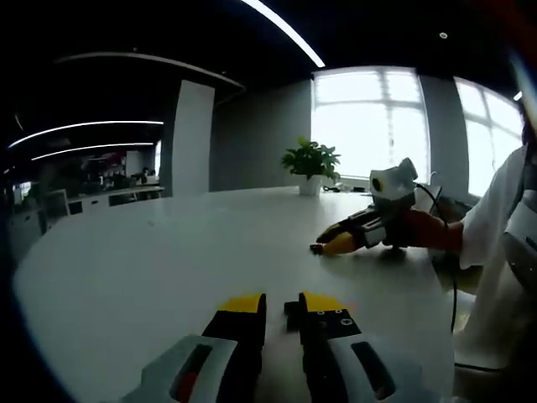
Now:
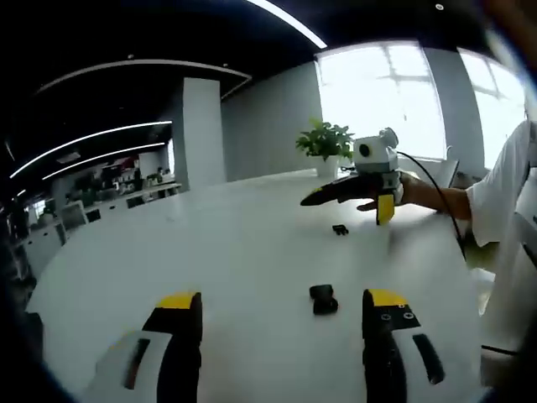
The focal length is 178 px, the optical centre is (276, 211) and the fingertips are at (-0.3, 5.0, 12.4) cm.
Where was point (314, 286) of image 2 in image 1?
[289, 302]
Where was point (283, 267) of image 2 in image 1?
[260, 281]
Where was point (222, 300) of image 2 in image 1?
[200, 308]
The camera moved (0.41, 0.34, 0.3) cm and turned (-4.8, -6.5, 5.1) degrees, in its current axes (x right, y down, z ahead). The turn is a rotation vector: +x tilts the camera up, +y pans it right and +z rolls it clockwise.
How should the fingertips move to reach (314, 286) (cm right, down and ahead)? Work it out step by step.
Same point in image 1: (289, 302)
Lens distortion: small
Corrected for the turn = (289, 302) rotated by (4.8, 6.5, -5.1) degrees = (316, 283)
Disparity in y = 283 - 286 = -3 px, too small to triangulate
Depth: about 13.8 cm
Right of the camera: about 3.2 cm
Down from the camera: about 6.3 cm
From the fingertips = (right, down, depth) - fingertips = (3.2, 6.3, 13.8) - (-0.3, 5.0, 12.4) = (3.5, 1.3, 1.4) cm
Between the fingers? maybe
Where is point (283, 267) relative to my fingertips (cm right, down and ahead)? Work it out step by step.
Same point in image 1: (260, 281)
Lens distortion: small
Corrected for the turn = (260, 281) rotated by (4.8, 6.5, -5.1) degrees = (286, 264)
Disparity in x = 286 - 283 = 3 px, too small to triangulate
Depth: about 18.2 cm
Right of the camera: about 0.7 cm
Down from the camera: about 5.9 cm
From the fingertips = (right, down, depth) - fingertips = (0.7, 5.9, 18.2) - (-0.3, 5.0, 12.4) = (1.0, 0.9, 5.8) cm
Between the fingers? no
